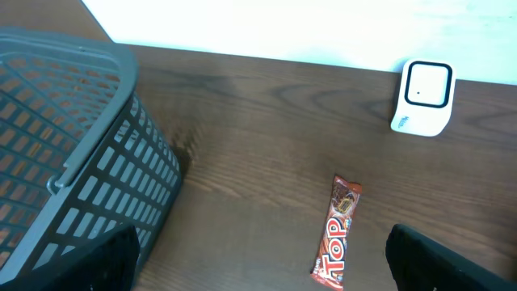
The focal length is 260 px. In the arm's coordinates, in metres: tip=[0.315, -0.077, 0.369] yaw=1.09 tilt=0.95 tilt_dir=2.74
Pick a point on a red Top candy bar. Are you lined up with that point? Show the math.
Red Top candy bar: pixel (329, 266)
Where the gripper would land if lowered vertically: (281, 275)
Offset right in the image: about 0.076 m
Offset up in the image: about 0.012 m
Image right, in the arm's axes = (cos(yaw), sin(yaw)) = (cos(1.09), sin(1.09)) = (0.462, 0.887)
Image up, in the arm's axes = (-sin(yaw), cos(yaw)) = (-0.887, 0.462)
Move = offset right * image right + offset up * image up = 0.076 * (0.462, 0.887) + 0.012 * (-0.887, 0.462) = (0.024, 0.073) m
Target = tip + move = (0.315, -0.077) + (0.024, 0.073) = (0.339, -0.004) m
Distance to move = sqrt(0.024^2 + 0.073^2) = 0.077 m
Lined up (within 0.02 m)? 0.077 >= 0.02, so no
